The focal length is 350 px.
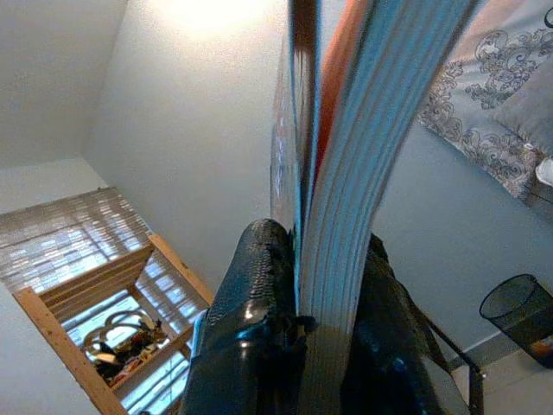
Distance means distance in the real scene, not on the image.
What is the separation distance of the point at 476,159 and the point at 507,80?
275 millimetres

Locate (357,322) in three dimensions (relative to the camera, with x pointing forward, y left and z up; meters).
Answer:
(0.061, -0.014, -0.021)

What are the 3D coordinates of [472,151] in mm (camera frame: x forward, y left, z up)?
(1184, -659, 171)

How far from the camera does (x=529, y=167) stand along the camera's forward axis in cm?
106.9

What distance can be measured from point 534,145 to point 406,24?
48.84 inches

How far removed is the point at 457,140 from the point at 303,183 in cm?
136.9

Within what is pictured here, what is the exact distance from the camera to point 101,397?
3.406ft

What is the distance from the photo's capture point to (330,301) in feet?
0.199

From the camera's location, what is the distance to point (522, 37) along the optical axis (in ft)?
3.669

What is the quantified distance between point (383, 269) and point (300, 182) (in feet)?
0.082

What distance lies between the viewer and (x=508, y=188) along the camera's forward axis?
43.71 inches

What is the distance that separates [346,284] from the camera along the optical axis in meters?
0.060

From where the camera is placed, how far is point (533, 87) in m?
1.043

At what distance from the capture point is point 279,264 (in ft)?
0.214

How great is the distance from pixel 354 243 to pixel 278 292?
0.015 m

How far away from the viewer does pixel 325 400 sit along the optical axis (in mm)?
64

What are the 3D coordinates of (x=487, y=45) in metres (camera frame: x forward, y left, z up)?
(1.185, -0.712, 0.531)
